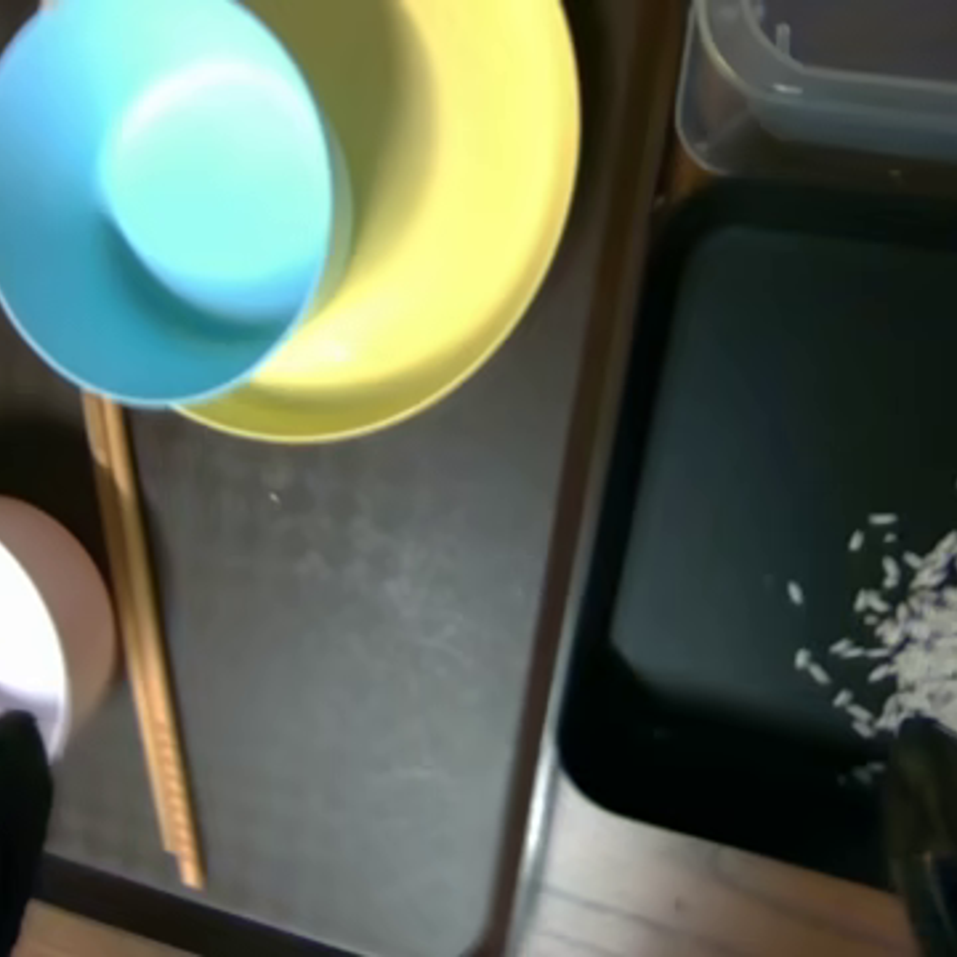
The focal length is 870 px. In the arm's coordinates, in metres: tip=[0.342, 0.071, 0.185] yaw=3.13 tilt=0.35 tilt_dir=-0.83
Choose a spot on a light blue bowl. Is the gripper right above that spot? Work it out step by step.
Light blue bowl: pixel (158, 182)
Spot straight below the gripper: (600, 484)
Gap right in the picture ~ -0.153 m
Gap up in the picture ~ 0.096 m
Picture right, in the arm's axes = (cos(yaw), sin(yaw)) = (cos(3.13), sin(3.13)) = (-1.000, 0.012)
Picture up, in the arm's axes = (-sin(yaw), cos(yaw)) = (-0.012, -1.000)
Move = gap right * picture right + gap up * picture up = -0.153 * (-1.000, 0.012) + 0.096 * (-0.012, -1.000) = (0.152, -0.098) m
Goal = tip + move = (0.342, 0.071) + (0.152, -0.098) = (0.494, -0.027) m
Length of the move = sqrt(0.152**2 + (-0.098)**2) = 0.181 m
Lined up (within 0.02 m)? 0.181 >= 0.02, so no
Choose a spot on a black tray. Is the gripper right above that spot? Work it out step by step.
Black tray: pixel (838, 304)
Spot straight below the gripper: (600, 484)
Gap right in the picture ~ 0.067 m
Gap up in the picture ~ 0.056 m
Picture right, in the arm's axes = (cos(yaw), sin(yaw)) = (cos(3.13), sin(3.13)) = (-1.000, 0.012)
Picture up, in the arm's axes = (-sin(yaw), cos(yaw)) = (-0.012, -1.000)
Move = gap right * picture right + gap up * picture up = 0.067 * (-1.000, 0.012) + 0.056 * (-0.012, -1.000) = (-0.068, -0.055) m
Goal = tip + move = (0.342, 0.071) + (-0.068, -0.055) = (0.274, 0.016) m
Length of the move = sqrt((-0.068)**2 + (-0.055)**2) = 0.087 m
Lined up (within 0.02 m)? 0.087 >= 0.02, so no
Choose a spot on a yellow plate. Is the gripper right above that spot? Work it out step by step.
Yellow plate: pixel (442, 75)
Spot straight below the gripper: (600, 484)
Gap right in the picture ~ -0.052 m
Gap up in the picture ~ 0.124 m
Picture right, in the arm's axes = (cos(yaw), sin(yaw)) = (cos(3.13), sin(3.13)) = (-1.000, 0.012)
Picture up, in the arm's axes = (-sin(yaw), cos(yaw)) = (-0.012, -1.000)
Move = gap right * picture right + gap up * picture up = -0.052 * (-1.000, 0.012) + 0.124 * (-0.012, -1.000) = (0.051, -0.125) m
Goal = tip + move = (0.342, 0.071) + (0.051, -0.125) = (0.393, -0.054) m
Length of the move = sqrt(0.051**2 + (-0.125)**2) = 0.135 m
Lined up (within 0.02 m)? 0.135 >= 0.02, so no
